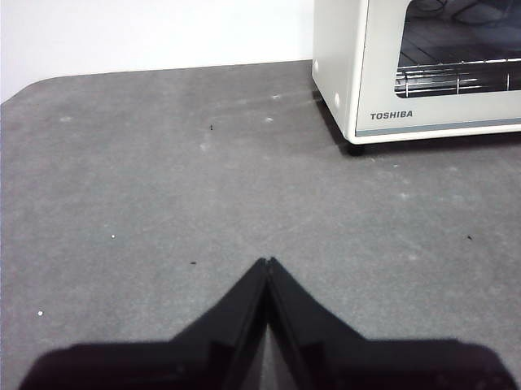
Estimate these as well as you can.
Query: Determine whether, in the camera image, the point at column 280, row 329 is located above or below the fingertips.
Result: Below.
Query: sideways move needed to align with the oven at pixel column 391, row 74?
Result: Right by 11.0cm.
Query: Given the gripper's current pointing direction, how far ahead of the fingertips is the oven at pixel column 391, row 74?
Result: 24.4cm.
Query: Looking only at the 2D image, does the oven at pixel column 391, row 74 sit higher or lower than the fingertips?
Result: Higher.
